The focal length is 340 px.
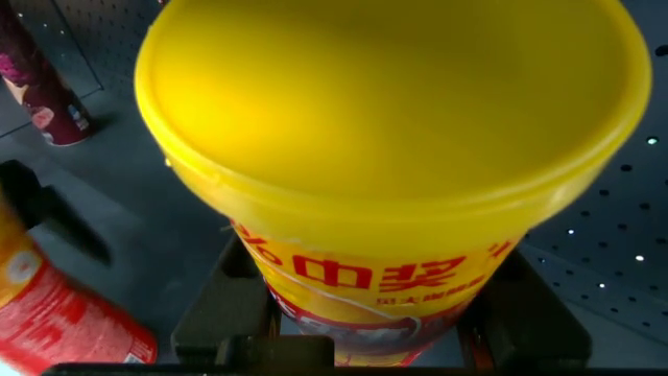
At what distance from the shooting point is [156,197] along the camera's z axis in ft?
1.366

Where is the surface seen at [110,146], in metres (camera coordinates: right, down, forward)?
(-0.313, -0.059, 0.482)

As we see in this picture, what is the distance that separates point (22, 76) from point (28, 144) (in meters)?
0.126

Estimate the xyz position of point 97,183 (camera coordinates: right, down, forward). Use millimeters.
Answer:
(-298, -7, 433)

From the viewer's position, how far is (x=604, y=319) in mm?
318

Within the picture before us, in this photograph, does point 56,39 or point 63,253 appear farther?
point 56,39

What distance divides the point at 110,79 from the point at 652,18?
0.658 meters

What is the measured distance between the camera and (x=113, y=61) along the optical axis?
0.521 m

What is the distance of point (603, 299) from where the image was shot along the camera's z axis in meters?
0.307

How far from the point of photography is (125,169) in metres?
0.450

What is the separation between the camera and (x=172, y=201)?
41.2cm

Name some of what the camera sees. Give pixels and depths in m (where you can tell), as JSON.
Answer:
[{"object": "tilted can", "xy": [397, 115]}, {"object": "purple cans", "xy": [47, 99], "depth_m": 0.430}]

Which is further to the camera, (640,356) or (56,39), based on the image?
(56,39)

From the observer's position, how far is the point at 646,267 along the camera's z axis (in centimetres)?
26.8

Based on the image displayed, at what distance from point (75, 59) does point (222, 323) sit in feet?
2.335

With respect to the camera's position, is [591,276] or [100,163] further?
[100,163]

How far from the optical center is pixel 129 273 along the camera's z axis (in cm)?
34.5

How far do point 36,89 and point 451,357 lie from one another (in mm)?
546
